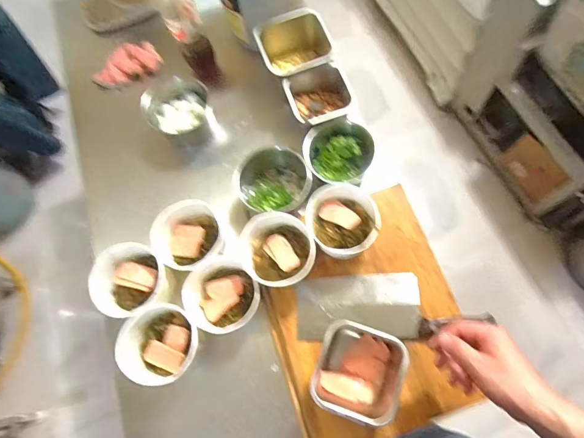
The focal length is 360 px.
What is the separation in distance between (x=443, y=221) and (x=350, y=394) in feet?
4.032

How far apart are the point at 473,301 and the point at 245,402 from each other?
1259 millimetres

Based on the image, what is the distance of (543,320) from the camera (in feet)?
4.466

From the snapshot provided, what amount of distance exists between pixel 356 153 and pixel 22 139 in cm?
148.4

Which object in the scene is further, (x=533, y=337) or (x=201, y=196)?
(x=533, y=337)

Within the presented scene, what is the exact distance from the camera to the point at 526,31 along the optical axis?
109.7 centimetres

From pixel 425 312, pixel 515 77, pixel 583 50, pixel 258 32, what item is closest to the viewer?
pixel 425 312

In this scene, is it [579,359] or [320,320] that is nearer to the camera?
[320,320]

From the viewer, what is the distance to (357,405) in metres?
0.535

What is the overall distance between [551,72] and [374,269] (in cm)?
97.9

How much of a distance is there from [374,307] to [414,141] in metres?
1.231

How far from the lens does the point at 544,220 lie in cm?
138.3

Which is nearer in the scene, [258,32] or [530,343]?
[258,32]

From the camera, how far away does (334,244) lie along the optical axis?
624 millimetres

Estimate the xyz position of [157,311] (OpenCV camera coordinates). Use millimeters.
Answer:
(-225, 156, 636)

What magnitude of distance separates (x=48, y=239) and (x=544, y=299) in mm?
2077

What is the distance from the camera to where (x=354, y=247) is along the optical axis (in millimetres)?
596

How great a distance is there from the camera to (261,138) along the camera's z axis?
2.532ft

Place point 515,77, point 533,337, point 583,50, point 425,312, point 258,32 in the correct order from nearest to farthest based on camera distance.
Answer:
point 425,312 → point 258,32 → point 583,50 → point 515,77 → point 533,337

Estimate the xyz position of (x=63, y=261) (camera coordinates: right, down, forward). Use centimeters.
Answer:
(-97.7, 18.2, 166.0)

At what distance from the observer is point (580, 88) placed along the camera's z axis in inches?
40.17

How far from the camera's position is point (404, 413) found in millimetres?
556

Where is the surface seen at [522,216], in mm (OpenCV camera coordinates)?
(972, -12, 1449)
